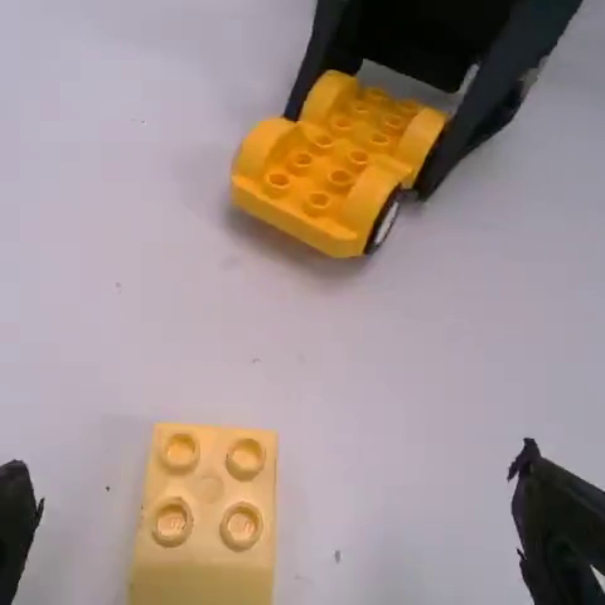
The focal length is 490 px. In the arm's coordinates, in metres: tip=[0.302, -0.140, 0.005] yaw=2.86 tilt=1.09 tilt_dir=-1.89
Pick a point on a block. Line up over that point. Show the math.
Block: at (202, 584)
Going straight down, the gripper lands at: (267, 518)
Gap right in the picture ≈ -0.015 m
Gap up in the picture ≈ -0.015 m
Picture right, in the arm's axes = (cos(yaw), sin(yaw)) = (cos(2.86), sin(2.86)) = (-0.961, 0.278)
Picture up, in the arm's axes = (-sin(yaw), cos(yaw)) = (-0.278, -0.961)
Move = gap right * picture right + gap up * picture up = -0.015 * (-0.961, 0.278) + (-0.015) * (-0.278, -0.961) = (0.019, 0.010) m
New position = tip + move = (0.302, -0.140) + (0.019, 0.010) = (0.321, -0.130) m
Distance to move = sqrt(0.019^2 + 0.010^2) = 0.021 m
Lined up before the move (within 0.02 m)? 0.021 >= 0.02, so no
